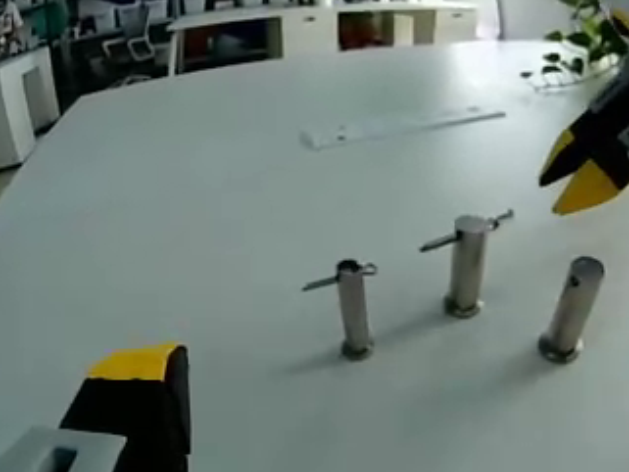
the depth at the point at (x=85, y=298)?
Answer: 11.4 inches.
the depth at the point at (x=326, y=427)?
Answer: 7.7 inches.
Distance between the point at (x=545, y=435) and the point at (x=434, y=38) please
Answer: 128.0 inches.
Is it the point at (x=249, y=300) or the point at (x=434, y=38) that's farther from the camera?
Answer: The point at (x=434, y=38).
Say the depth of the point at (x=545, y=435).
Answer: 6.6 inches.
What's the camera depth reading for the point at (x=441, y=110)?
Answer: 22.4 inches.
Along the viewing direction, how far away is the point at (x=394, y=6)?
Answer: 113.9 inches.
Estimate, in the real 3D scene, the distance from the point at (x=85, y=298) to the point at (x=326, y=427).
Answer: 8.3 inches.
